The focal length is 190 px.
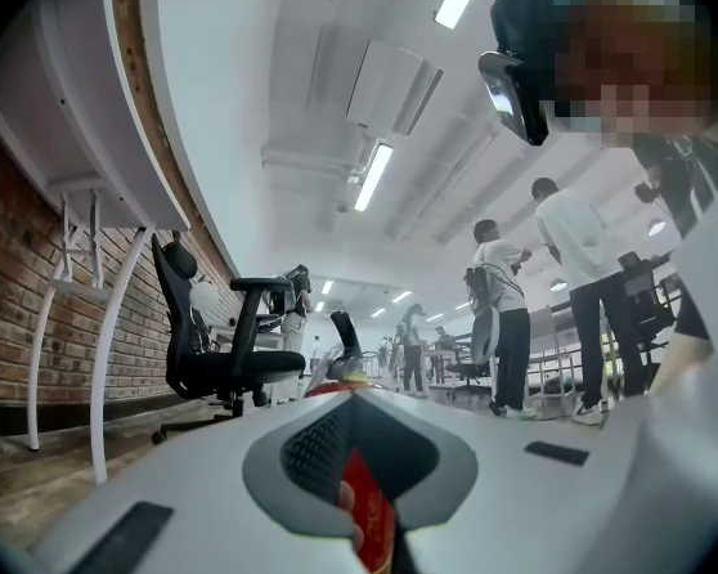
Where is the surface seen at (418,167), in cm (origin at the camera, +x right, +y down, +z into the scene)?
(93.1, -184.3, 270.0)

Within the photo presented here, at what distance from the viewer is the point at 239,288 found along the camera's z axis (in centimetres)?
64.1

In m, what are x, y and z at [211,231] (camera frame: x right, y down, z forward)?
(-1.228, -0.482, 1.361)

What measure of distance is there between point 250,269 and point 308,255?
1944mm

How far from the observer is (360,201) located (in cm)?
295.4

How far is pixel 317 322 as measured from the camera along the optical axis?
15.752 ft

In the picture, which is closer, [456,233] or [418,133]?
[418,133]

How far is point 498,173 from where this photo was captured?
2612mm

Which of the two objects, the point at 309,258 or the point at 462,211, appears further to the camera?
the point at 309,258

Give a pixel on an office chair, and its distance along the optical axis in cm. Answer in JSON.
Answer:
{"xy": [227, 366], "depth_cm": 54.1}

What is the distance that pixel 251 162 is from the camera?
1.778m

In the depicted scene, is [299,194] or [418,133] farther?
[299,194]

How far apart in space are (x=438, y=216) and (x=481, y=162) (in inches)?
50.90

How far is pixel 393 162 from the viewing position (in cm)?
262.6

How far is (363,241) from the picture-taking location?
13.687 ft

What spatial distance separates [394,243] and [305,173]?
7.804 feet

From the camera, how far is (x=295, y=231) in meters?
3.725

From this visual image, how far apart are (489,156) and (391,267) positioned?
10.207ft
